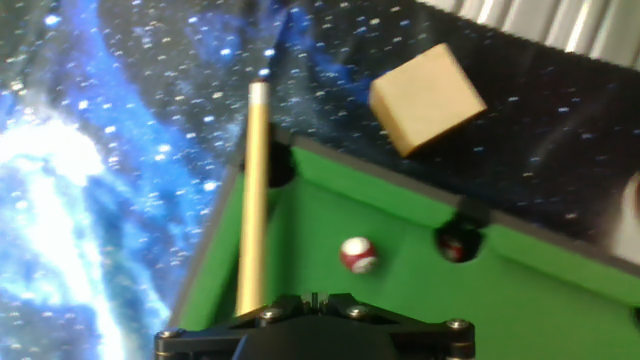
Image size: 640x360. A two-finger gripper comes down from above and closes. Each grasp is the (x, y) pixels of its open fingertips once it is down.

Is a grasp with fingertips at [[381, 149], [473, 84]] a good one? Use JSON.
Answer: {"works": true}

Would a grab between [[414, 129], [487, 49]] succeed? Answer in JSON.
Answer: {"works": false, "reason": "finger_hits_object"}

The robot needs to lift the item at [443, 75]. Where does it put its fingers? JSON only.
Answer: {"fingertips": [[386, 153], [466, 74]]}

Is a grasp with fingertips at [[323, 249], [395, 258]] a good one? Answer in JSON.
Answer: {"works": true}

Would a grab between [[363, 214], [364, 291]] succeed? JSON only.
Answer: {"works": true}

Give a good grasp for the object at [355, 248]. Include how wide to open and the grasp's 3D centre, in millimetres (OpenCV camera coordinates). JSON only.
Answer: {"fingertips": [[328, 260], [389, 245]], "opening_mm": 44, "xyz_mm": [25, 54, 318]}

